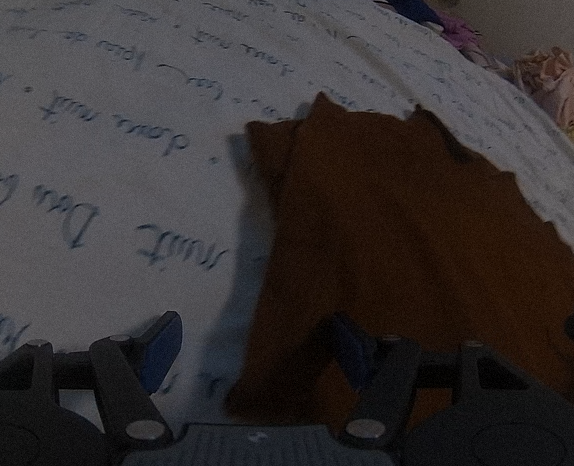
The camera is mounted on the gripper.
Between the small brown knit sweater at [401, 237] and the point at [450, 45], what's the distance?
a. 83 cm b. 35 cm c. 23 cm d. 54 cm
d.
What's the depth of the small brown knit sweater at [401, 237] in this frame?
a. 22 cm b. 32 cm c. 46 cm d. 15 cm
a.
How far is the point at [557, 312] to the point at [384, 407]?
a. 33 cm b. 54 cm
a.
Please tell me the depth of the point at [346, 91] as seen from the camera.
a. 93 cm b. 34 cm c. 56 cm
b.
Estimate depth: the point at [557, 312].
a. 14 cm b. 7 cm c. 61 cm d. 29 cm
d.
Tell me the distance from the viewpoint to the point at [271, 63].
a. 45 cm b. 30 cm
b.
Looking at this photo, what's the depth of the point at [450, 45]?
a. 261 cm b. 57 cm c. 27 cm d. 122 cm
b.
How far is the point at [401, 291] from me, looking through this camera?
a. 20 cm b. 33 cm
a.
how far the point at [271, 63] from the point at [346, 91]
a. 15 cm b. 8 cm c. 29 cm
b.
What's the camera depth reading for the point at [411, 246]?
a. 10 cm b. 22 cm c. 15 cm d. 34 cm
b.
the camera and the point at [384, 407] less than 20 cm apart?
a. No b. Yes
b.
